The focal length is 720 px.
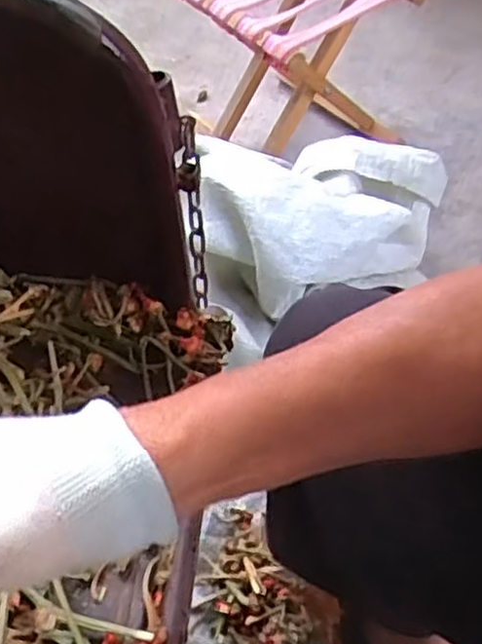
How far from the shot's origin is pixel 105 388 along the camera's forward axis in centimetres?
42.6

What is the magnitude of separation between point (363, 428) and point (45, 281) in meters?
0.256

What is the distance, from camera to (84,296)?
18.47 inches

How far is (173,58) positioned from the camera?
1359 mm

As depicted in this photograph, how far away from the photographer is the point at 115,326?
17.77 inches

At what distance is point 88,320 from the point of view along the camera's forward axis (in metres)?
0.461

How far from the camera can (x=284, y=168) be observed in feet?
3.588

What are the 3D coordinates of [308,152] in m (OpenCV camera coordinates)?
(0.086, -0.216, 0.908)

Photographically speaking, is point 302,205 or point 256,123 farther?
point 256,123

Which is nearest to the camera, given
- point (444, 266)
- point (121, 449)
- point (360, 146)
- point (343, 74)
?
point (121, 449)

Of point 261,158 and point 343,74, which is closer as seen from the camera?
point 261,158

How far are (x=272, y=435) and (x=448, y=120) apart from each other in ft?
3.727

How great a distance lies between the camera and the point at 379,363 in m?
0.313

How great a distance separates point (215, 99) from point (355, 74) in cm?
28.1

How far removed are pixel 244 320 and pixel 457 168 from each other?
23.44 inches

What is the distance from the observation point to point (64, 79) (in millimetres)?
344

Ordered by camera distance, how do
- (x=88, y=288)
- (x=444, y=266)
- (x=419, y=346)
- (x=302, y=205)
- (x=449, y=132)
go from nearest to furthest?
(x=419, y=346)
(x=88, y=288)
(x=302, y=205)
(x=444, y=266)
(x=449, y=132)

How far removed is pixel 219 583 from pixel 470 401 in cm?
41.7

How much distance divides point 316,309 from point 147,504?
0.634 ft

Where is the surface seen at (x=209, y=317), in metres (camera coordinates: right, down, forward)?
(-0.020, -0.003, 0.465)

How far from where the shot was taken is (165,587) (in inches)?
14.73

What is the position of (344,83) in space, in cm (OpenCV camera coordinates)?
(20.3, -46.9, 139.7)

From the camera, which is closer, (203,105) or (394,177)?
(394,177)
